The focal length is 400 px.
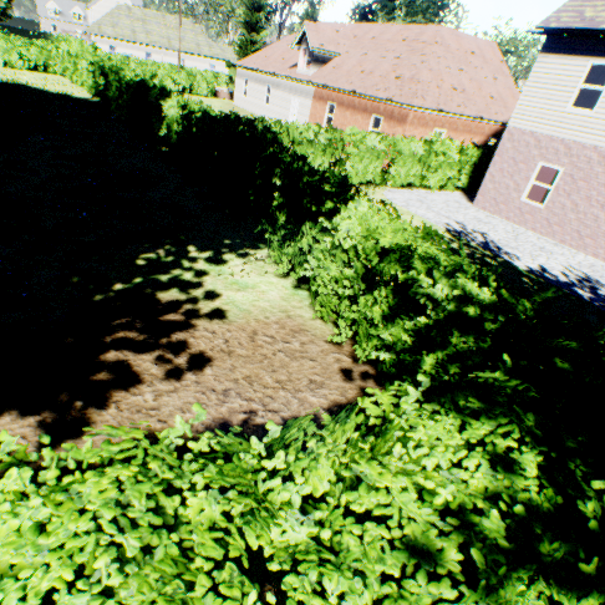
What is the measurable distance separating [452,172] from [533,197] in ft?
14.8

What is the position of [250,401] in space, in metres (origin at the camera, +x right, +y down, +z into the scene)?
(-0.75, 1.40, 5.52)

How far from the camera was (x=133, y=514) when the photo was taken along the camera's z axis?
5.46 feet

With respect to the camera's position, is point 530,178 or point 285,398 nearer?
point 285,398

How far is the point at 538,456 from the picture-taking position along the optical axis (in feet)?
8.54

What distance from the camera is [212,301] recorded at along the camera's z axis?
299 inches

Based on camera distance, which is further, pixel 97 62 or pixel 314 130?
pixel 97 62

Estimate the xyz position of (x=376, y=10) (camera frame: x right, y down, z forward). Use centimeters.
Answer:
(705, -2851, 4102)

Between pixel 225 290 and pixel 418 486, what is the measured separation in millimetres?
6320

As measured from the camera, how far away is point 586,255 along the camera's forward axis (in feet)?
52.4

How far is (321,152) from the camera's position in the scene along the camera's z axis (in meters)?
16.9

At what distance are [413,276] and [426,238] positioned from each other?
6.31 feet

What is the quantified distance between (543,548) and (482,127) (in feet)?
92.5

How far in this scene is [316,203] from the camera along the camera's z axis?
7303 mm

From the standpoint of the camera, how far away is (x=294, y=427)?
7.95 feet

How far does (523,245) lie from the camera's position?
610 inches

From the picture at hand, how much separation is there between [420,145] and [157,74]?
31.7m

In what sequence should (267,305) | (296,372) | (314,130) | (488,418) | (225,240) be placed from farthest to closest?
1. (314,130)
2. (225,240)
3. (267,305)
4. (296,372)
5. (488,418)

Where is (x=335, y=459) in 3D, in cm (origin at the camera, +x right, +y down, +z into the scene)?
(18, 88, 221)

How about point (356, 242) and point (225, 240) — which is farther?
point (225, 240)

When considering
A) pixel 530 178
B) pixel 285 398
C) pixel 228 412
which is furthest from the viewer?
pixel 530 178

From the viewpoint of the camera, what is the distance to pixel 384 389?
641cm

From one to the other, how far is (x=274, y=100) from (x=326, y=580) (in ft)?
124
